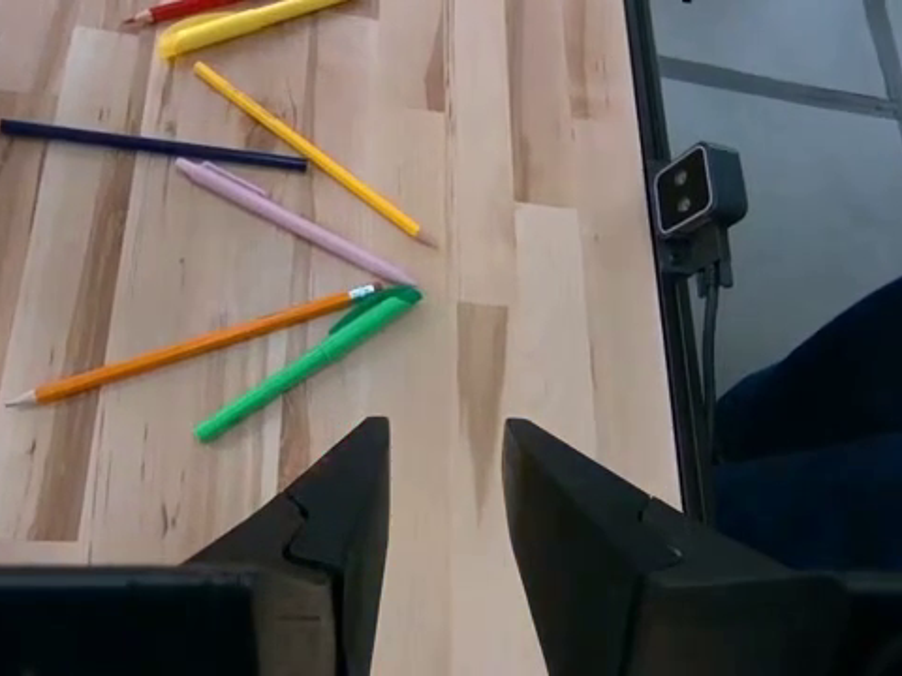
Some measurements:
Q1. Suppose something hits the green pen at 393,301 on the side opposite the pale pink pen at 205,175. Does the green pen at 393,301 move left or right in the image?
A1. left

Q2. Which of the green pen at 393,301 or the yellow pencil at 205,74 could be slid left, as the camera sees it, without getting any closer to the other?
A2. the yellow pencil

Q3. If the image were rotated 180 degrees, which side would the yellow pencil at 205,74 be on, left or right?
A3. right

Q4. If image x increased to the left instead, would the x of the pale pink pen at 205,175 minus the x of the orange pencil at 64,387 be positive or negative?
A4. negative

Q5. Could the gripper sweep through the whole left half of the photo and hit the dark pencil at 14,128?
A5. yes

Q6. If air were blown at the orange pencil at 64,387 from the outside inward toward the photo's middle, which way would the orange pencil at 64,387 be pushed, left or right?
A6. right

